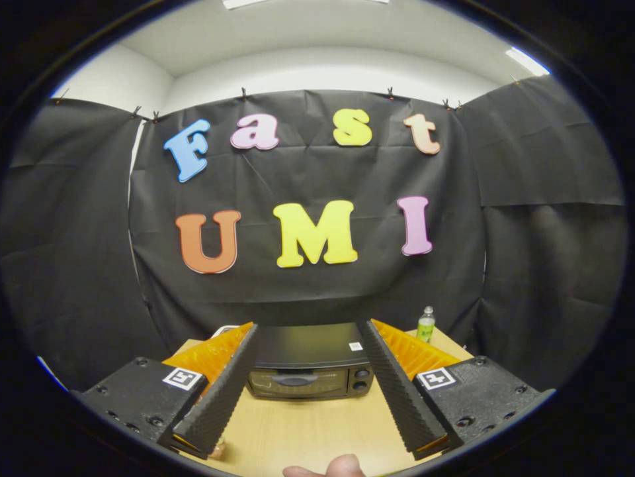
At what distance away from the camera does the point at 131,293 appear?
0.718m

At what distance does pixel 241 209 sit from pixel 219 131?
1.687 ft

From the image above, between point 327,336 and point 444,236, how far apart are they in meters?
0.790

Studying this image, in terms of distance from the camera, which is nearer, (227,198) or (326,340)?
(326,340)

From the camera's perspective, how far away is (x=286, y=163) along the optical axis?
92.2 centimetres

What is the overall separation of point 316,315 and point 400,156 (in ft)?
3.139

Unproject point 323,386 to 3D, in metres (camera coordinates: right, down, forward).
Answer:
(0.015, 0.401, 0.400)

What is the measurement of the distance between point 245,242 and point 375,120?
0.978 m

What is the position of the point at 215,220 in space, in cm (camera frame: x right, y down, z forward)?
(-45.1, -9.6, 88.3)

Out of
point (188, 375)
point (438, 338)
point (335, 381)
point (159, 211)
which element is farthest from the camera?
point (159, 211)

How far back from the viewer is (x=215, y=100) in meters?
0.927

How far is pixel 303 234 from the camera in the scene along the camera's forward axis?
36.12 inches

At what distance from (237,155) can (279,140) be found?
21.6cm

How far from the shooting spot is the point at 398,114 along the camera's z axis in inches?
39.31

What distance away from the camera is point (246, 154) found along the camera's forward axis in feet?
2.981

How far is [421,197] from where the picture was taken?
941mm

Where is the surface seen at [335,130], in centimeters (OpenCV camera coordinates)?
(9.2, -61.5, 95.6)

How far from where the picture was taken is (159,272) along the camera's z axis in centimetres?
80.5

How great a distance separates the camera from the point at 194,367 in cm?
7.4

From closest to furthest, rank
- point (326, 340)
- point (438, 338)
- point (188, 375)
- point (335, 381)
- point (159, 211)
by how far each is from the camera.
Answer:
point (188, 375) < point (335, 381) < point (326, 340) < point (438, 338) < point (159, 211)

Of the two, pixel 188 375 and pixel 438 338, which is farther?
pixel 438 338

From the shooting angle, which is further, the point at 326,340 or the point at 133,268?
the point at 133,268

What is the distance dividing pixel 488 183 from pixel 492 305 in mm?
746
